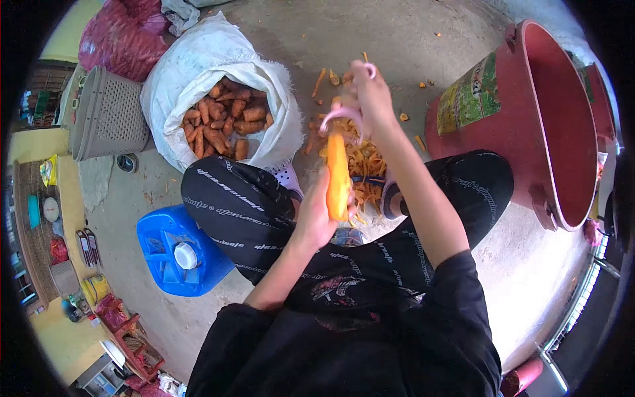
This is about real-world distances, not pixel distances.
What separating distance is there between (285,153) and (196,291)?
49.6 centimetres

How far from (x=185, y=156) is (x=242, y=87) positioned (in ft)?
1.026

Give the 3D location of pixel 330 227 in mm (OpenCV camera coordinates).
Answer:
(19, 43, 313)

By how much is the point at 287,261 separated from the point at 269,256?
5.5cm

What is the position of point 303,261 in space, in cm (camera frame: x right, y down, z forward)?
(-2.5, 10.0, 32.0)

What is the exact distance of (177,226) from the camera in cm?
42.6

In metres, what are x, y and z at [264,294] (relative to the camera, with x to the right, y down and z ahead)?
(-0.090, 0.157, 0.301)

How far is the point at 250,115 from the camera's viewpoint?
2.063 ft

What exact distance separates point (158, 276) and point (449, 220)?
0.772 meters

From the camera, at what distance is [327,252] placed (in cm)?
38.4

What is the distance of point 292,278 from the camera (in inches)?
12.60

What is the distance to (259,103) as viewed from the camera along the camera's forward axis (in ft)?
2.122

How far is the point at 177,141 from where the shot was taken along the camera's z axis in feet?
1.823

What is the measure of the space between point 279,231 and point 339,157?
0.167 m

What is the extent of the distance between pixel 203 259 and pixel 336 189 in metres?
0.412

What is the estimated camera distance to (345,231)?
27.50 inches

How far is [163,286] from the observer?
1.534 ft

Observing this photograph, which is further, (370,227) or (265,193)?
(370,227)

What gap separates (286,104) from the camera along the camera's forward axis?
21.88 inches
